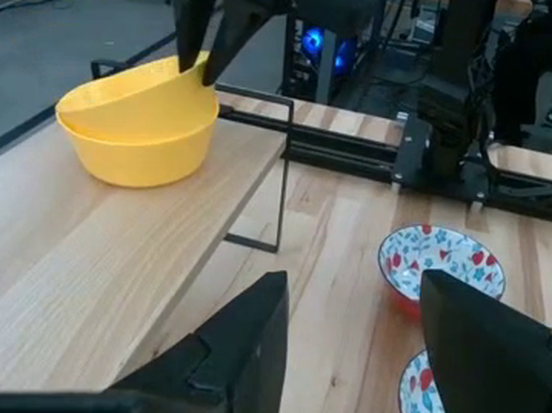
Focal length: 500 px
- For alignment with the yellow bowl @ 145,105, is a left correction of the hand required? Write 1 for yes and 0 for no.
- 1
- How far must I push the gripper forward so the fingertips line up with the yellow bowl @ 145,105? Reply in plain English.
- Along where the gripper points, the separation between its tips and the yellow bowl @ 145,105 is 9.8 in.
